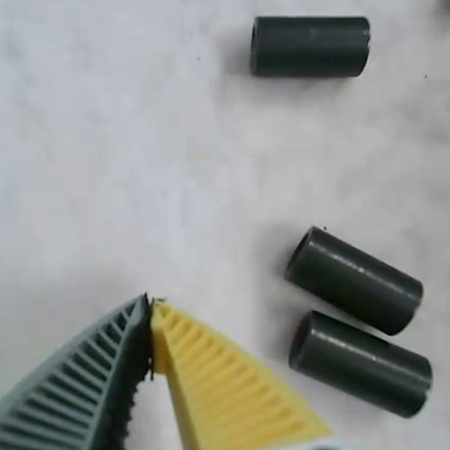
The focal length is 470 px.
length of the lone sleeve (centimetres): 4
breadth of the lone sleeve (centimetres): 2
